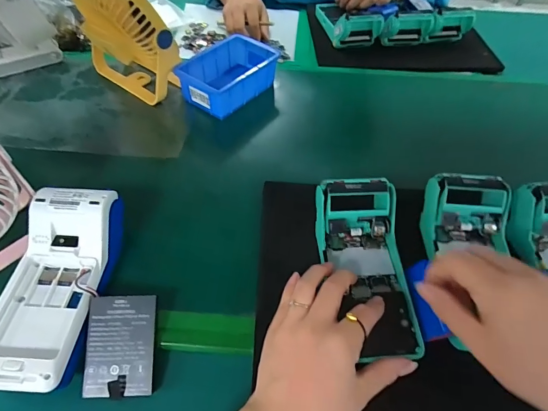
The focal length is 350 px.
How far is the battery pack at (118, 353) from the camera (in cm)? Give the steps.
Edges: (122, 295), (117, 397)
Physical span ≈ 9.2 cm
Span in the image = √((122 - 117)² + (397 - 295)²) = 102 px
Distance = focal length · physical span / span in the image = 350 · 9.2 / 102 = 31.6 cm
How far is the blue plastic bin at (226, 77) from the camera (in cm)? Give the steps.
Edges: (185, 99), (276, 50)
Physical span ≈ 16.4 cm
Span in the image = √((276 - 185)² + (99 - 50)²) = 103 px
Distance = focal length · physical span / span in the image = 350 · 16.4 / 103 = 55.7 cm
